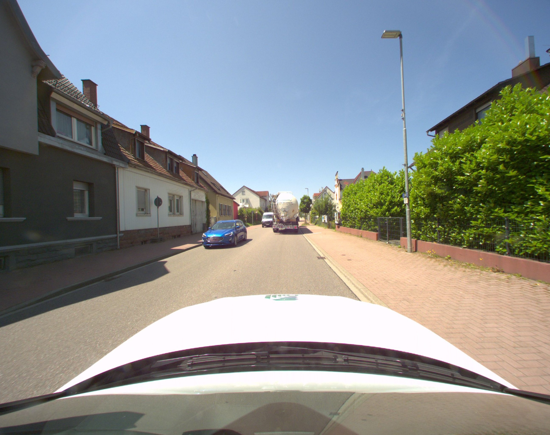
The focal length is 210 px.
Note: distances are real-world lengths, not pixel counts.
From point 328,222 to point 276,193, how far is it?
8977mm

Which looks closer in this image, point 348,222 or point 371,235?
point 371,235

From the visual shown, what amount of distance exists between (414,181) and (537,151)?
378 centimetres

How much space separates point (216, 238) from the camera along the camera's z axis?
36.1 feet

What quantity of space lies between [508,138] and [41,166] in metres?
13.4

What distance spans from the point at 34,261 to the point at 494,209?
1375 cm

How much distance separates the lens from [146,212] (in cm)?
1305

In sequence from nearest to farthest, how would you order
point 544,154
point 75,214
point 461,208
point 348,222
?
point 544,154
point 461,208
point 75,214
point 348,222

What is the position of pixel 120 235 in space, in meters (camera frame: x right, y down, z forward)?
(-8.18, 0.97, 10.61)

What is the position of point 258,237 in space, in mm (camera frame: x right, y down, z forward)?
(-1549, 1639, 15790)

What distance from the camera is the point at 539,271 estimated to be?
155 inches

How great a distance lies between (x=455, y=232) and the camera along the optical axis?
6.05 m

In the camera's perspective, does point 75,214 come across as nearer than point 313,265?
No

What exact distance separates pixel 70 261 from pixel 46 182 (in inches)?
116

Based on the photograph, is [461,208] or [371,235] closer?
[461,208]

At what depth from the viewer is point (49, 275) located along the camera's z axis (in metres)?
5.85

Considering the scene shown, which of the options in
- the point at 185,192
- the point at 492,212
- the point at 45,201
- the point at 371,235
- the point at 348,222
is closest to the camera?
the point at 492,212

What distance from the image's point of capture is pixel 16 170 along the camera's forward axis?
6532 millimetres

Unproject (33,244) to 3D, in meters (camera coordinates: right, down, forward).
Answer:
(-8.24, 0.93, 6.92)

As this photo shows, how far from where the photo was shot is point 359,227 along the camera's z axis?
14057 millimetres

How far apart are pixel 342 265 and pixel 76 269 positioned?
8.41 m

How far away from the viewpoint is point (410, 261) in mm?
6324

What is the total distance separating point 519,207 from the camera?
14.8ft
